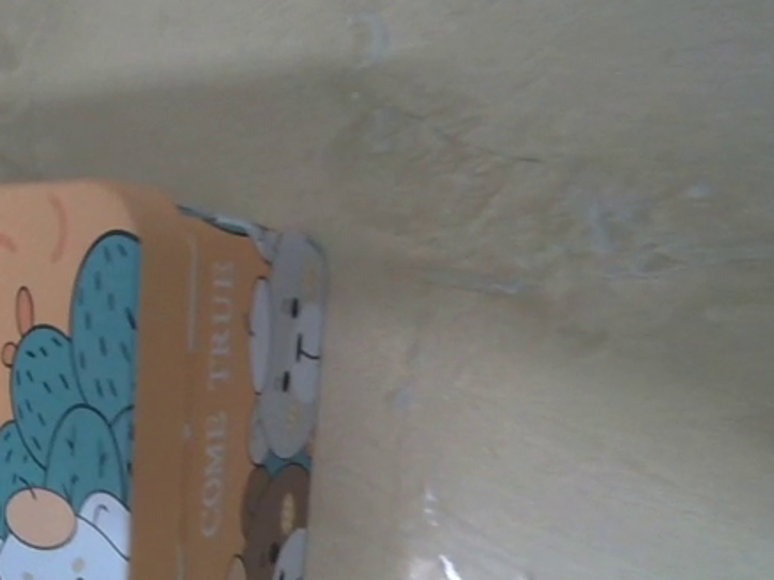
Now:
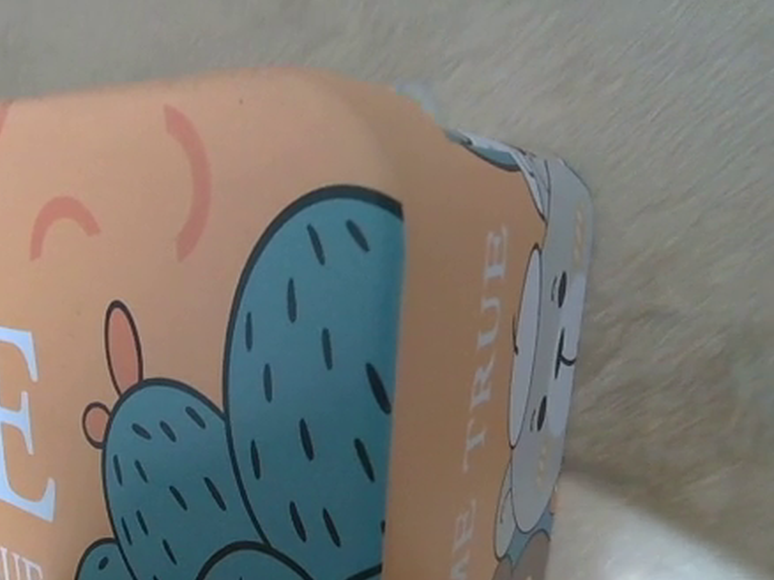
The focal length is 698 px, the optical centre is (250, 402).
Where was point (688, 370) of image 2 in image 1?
[542, 197]
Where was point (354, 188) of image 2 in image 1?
moved
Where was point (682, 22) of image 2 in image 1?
out of view
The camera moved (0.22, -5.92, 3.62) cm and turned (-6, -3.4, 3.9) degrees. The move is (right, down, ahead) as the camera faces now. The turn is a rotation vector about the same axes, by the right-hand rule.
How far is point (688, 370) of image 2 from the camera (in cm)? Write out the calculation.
Match in image 1: (542, 197)
Lens distortion: small
With the camera's turn undone = (542, 197) rotated by (6, 3.4, -3.9) degrees = (586, 85)
Disparity in y = 85 - 370 = -285 px
Pixels from centre = 85 - 402 = -317 px
Depth = (focal length * move down - pixels from centre * move ahead) / disparity = (698 * (-5.92) - (-317) * 3.62) / (-285) = (-4132.16 - (-1147.54)) / (-285) = -2984.62 / (-285) = 10.5 cm
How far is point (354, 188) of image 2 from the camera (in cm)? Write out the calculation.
Match in image 1: it moved, so can't triangulate
Estimated depth ≈ 5.6 cm
